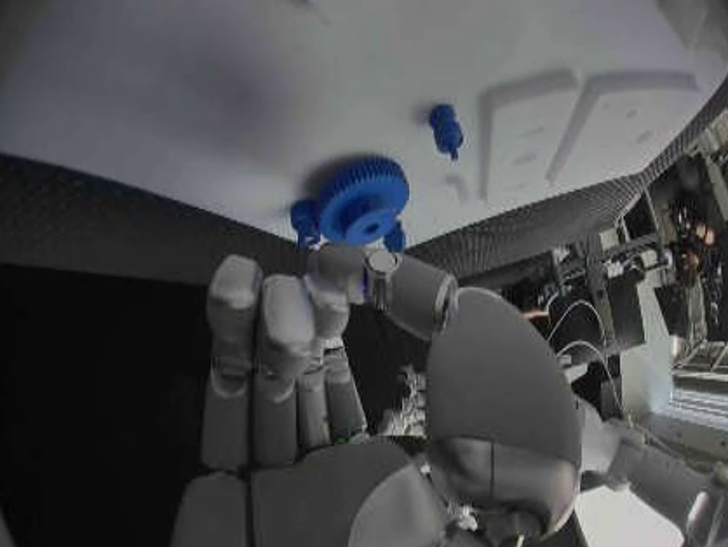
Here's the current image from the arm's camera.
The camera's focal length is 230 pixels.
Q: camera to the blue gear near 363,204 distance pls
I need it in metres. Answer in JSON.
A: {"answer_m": 0.129}
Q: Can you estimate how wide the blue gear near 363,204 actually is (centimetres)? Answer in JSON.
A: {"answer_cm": 5.6}
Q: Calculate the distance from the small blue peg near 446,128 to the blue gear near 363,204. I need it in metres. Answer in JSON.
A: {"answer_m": 0.057}
